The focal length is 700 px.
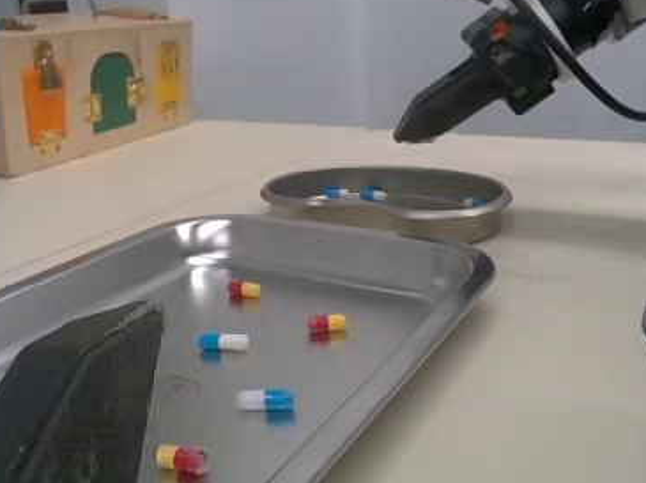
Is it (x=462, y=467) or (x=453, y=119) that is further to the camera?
(x=453, y=119)

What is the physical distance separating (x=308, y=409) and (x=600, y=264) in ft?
0.675

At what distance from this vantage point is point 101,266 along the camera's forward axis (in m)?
0.380

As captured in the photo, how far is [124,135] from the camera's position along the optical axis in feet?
2.602

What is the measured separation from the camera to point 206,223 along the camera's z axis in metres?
0.430

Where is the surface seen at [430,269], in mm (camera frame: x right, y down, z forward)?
(56, 15, 361)

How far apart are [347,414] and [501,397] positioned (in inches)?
2.83

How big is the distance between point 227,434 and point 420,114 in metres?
0.261

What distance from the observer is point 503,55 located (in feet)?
1.335

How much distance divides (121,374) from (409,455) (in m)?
0.170

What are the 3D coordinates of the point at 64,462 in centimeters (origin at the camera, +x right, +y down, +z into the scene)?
(-2.4, 2.1, 6.7)

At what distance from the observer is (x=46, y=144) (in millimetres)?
693

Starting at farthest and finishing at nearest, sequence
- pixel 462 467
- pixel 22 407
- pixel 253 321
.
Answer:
pixel 253 321
pixel 462 467
pixel 22 407

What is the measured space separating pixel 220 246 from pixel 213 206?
0.403ft

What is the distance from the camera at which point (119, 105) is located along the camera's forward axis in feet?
2.548

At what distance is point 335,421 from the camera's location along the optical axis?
22.4 centimetres

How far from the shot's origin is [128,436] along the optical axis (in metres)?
0.086

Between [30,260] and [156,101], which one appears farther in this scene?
[156,101]

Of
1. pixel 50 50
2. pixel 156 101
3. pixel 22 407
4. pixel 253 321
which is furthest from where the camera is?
pixel 156 101

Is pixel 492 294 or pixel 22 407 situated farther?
pixel 492 294

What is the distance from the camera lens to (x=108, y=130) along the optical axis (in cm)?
76.8

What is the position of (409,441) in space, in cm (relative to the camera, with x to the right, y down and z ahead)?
(3.1, 7.0, 24.2)

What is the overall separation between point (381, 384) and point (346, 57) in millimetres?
809
